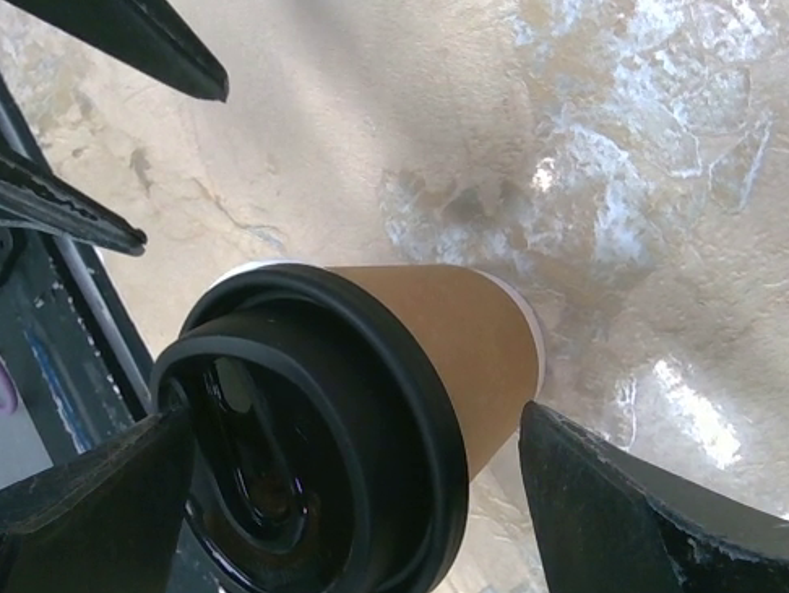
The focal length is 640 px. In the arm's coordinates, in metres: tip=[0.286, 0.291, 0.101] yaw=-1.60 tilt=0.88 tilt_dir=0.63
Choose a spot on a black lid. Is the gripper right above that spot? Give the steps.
Black lid: at (327, 501)
Going straight down, the gripper lands at: (354, 418)
Gap right in the image ≈ 0.006 m, after correcting for the viewing angle (in raw pixels, the point is left of the landing spot)
Gap up in the image ≈ -0.012 m
Image right, in the arm's axes = (cos(yaw), sin(yaw)) = (cos(-1.60), sin(-1.60)) = (-0.029, -1.000)
Image up, in the arm's axes = (-sin(yaw), cos(yaw)) = (1.000, -0.029)
Move = gap right * image right + gap up * image up = 0.006 * (-0.029, -1.000) + (-0.012) * (1.000, -0.029) = (-0.012, -0.006) m
Goal = tip + move = (0.286, 0.291) + (-0.012, -0.006) = (0.274, 0.285) m
Distance to move = sqrt((-0.012)^2 + (-0.006)^2) = 0.013 m
Lined up (within 0.02 m)? 0.013 < 0.02, so yes
